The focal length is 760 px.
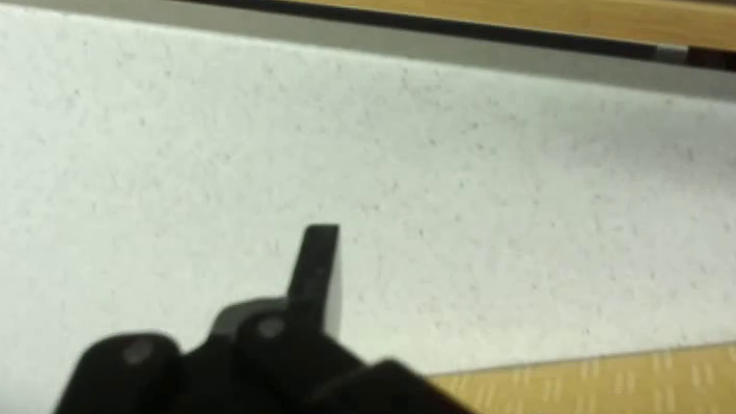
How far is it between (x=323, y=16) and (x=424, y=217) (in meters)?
0.096

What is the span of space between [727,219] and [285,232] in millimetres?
182

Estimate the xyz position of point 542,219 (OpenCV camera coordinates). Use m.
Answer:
(0.071, 0.005, 0.307)

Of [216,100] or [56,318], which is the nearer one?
[216,100]

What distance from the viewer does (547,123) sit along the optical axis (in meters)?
0.282

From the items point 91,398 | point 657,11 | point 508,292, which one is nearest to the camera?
point 91,398

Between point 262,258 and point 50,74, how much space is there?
0.121 metres

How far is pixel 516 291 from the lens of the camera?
0.331 metres

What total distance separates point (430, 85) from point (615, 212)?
0.089m

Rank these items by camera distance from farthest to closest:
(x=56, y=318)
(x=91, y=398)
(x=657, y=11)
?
(x=56, y=318) > (x=657, y=11) > (x=91, y=398)

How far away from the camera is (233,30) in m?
0.299

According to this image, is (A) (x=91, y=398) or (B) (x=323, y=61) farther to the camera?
(B) (x=323, y=61)

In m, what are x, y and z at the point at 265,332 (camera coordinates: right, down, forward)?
(-0.015, 0.019, 0.116)

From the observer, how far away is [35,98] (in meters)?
0.333

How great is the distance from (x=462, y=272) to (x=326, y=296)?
20.8 centimetres

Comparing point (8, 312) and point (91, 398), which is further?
point (8, 312)

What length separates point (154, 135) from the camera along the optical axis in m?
0.328

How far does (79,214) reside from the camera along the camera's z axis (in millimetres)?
366

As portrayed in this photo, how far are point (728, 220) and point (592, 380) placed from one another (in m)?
0.093

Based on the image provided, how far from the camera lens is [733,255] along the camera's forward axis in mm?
296

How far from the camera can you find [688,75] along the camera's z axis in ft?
0.916

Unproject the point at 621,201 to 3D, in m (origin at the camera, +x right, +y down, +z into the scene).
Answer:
(0.099, -0.002, 0.294)

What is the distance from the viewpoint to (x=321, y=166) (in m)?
0.317
